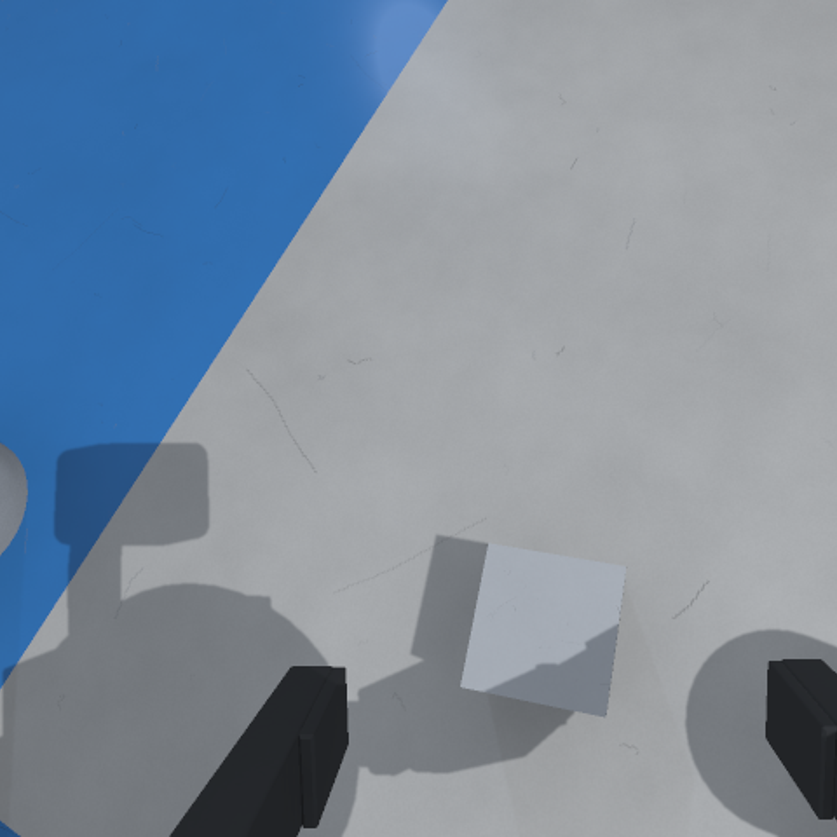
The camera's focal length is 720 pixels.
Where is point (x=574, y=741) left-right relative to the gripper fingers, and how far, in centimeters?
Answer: right: 1.0cm
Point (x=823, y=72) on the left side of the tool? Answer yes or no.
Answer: no
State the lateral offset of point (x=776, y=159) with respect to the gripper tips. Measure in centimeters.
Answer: right: 8.9cm
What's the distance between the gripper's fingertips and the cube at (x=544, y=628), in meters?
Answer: about 0.047m
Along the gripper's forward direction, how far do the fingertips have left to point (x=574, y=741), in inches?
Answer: about 2.6in
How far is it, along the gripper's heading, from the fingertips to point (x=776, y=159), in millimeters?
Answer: about 139mm
